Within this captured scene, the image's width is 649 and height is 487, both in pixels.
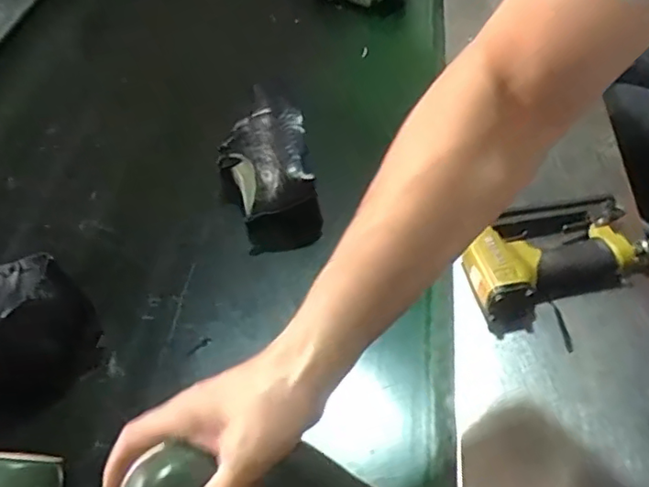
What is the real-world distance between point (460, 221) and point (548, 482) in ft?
0.944

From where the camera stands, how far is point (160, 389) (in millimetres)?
640

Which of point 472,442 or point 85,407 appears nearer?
point 472,442

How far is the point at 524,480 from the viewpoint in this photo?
1.720 ft

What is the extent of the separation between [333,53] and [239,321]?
19.60 inches

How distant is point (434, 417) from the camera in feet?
1.944

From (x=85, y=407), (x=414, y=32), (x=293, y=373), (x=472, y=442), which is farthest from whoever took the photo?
(x=414, y=32)

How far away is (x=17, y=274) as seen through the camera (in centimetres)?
69.9

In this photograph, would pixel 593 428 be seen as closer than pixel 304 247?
Yes

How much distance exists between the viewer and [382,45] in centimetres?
107.6

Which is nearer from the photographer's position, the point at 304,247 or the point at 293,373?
the point at 293,373

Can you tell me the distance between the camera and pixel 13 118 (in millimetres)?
924

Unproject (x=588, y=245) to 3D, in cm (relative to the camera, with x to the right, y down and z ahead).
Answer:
(28.9, 0.3, 65.1)

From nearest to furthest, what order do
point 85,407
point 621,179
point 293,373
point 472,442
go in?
point 293,373 → point 472,442 → point 85,407 → point 621,179

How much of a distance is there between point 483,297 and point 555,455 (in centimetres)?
16.2

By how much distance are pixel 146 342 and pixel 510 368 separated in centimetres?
38.8

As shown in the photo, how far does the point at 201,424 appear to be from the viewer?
351mm

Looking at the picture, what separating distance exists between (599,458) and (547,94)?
348 mm

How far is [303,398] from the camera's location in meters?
0.341

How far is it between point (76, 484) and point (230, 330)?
215 millimetres

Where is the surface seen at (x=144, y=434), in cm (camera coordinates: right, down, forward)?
(-10.9, 11.6, 36.1)

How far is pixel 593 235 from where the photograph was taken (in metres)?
0.675

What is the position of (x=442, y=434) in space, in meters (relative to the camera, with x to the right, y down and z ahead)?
(0.115, 0.186, 0.582)
